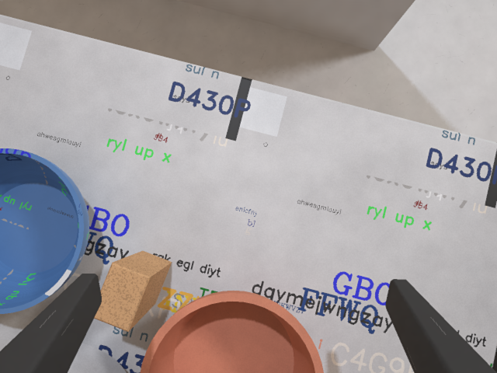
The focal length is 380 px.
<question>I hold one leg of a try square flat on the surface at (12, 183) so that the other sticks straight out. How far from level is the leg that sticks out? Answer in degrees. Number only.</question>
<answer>43</answer>
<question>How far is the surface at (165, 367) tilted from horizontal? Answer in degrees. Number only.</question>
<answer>75</answer>
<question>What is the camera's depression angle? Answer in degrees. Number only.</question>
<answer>86</answer>
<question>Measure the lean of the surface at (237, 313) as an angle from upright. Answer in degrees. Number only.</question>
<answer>90</answer>
